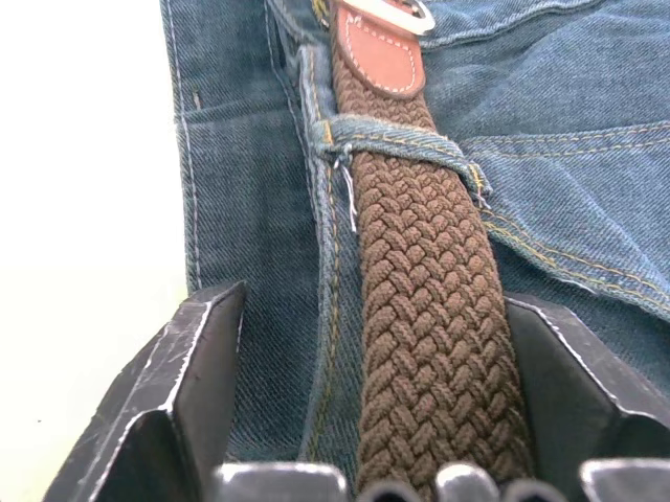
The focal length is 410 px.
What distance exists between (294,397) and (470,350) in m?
0.04

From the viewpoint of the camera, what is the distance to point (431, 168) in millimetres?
103

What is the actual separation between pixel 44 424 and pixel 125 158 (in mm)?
78

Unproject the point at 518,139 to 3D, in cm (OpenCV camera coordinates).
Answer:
(5.7, -3.4, 12.8)

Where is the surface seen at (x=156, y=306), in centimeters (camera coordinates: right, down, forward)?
(-4.6, 1.5, 10.6)

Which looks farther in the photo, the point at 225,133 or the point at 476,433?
the point at 225,133

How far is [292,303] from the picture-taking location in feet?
0.35

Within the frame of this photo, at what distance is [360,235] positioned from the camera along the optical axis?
9.2 centimetres

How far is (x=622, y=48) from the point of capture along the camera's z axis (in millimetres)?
148

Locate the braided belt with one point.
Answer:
(428,313)

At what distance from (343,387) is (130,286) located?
6.4 cm

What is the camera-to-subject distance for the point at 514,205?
0.11 meters

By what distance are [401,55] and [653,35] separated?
4.00 inches

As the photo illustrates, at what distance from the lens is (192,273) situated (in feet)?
0.36

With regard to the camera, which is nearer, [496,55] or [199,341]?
[199,341]

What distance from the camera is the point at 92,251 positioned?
0.12 metres

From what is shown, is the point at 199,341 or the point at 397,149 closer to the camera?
the point at 199,341

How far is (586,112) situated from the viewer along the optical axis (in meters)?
0.13
